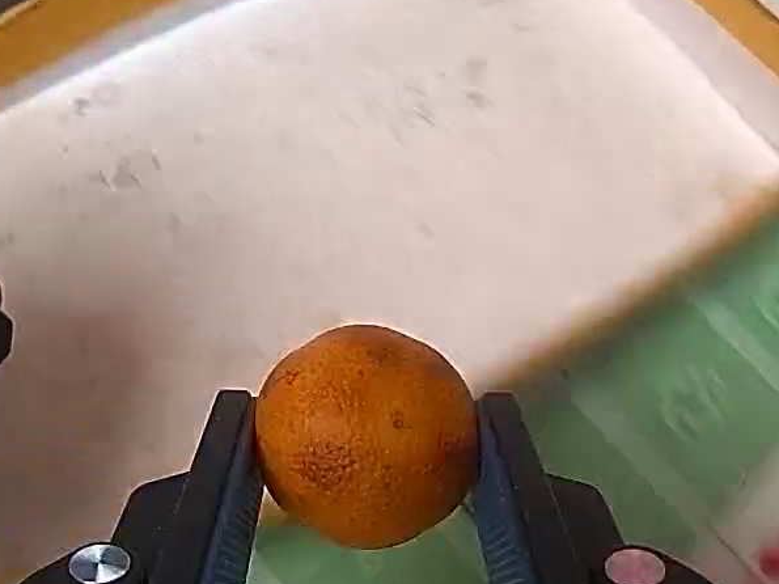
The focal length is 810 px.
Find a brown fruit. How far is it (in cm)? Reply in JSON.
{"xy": [364, 428], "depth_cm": 9.9}
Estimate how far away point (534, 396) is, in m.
0.22
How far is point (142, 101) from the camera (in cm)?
27.9
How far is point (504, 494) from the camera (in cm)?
9.0
